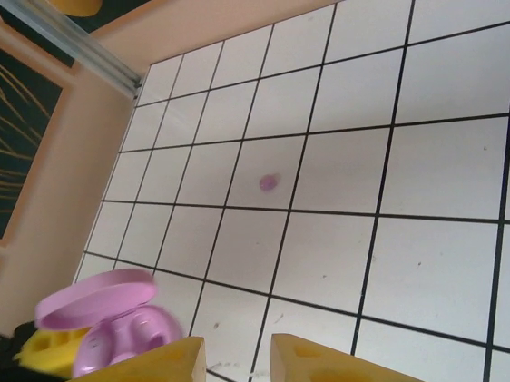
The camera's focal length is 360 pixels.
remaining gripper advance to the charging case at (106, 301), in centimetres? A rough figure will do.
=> 7
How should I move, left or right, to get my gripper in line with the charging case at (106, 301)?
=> left
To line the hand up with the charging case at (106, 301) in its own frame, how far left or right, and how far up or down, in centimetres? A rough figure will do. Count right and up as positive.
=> (-6, -4)
